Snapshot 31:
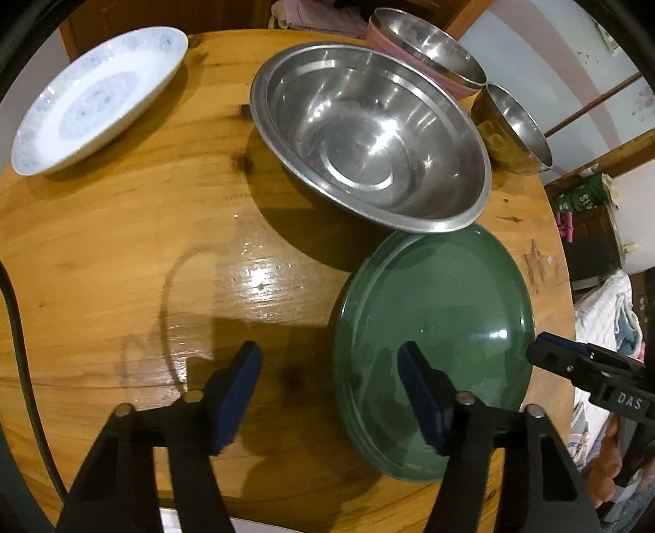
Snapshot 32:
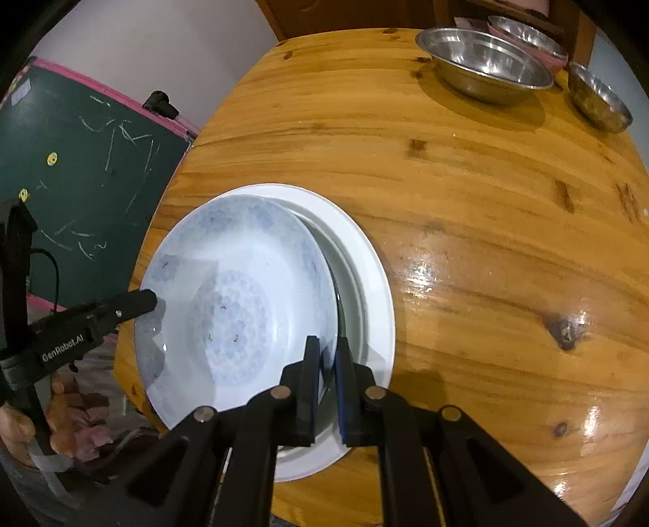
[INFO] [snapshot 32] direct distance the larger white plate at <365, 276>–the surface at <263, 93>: 29.6 cm.
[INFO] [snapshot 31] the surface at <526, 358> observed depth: 15.5 cm.
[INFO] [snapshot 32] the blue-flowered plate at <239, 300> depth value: 16.5 cm.
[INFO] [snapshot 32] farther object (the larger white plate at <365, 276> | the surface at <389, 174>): The surface at <389, 174>.
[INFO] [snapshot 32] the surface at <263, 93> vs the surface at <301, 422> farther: The surface at <263, 93>.
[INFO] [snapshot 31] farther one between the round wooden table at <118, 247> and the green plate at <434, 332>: The green plate.
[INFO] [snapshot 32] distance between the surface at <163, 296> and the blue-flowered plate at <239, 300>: 7.8 cm.
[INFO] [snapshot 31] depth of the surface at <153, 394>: 10.4 cm.
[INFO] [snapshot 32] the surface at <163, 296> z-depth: 17.8 cm.
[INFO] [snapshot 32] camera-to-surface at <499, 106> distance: 15.9 cm.
